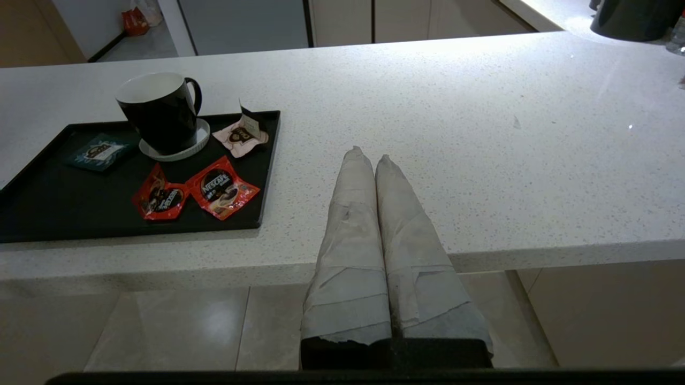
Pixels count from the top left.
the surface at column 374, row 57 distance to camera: 68 cm
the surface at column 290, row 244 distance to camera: 36 cm
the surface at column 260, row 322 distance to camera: 117 cm
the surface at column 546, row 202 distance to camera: 39 cm
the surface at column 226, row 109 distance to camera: 57 cm
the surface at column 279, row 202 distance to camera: 41 cm
